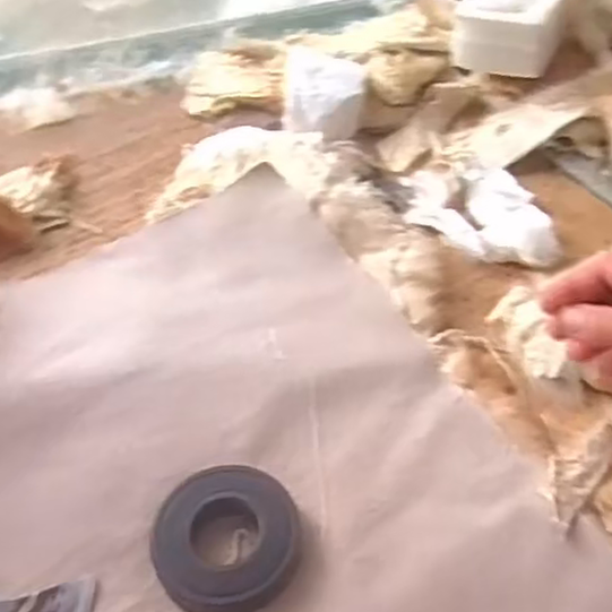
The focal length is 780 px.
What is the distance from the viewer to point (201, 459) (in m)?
0.525

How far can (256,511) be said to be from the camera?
0.483 metres

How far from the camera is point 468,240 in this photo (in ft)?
2.109

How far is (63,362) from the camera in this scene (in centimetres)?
54.7

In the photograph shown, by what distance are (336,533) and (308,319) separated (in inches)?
6.53

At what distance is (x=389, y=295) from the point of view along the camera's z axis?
60.4cm

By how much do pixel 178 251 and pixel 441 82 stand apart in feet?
1.045

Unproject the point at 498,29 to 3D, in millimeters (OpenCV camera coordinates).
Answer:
(176, -253, 692)

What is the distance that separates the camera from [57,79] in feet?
2.479

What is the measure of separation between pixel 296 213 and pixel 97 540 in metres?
0.293

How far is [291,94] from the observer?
71.2 cm

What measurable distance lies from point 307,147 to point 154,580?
0.371 m

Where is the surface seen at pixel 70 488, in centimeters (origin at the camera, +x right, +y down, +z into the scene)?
(-14.5, 11.3, 50.3)

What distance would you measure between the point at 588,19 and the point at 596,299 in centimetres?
42.5

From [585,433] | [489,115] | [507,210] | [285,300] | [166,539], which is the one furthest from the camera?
[489,115]

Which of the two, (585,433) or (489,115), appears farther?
(489,115)

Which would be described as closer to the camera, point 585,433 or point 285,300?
point 585,433

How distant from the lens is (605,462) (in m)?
0.519

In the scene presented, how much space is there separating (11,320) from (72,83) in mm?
305

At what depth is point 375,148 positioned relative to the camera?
72.6 cm

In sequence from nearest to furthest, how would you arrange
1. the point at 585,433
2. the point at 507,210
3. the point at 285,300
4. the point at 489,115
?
the point at 585,433 → the point at 285,300 → the point at 507,210 → the point at 489,115

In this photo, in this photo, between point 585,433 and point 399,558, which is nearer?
point 399,558

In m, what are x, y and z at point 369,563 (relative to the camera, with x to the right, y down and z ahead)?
(0.039, 0.157, 0.474)
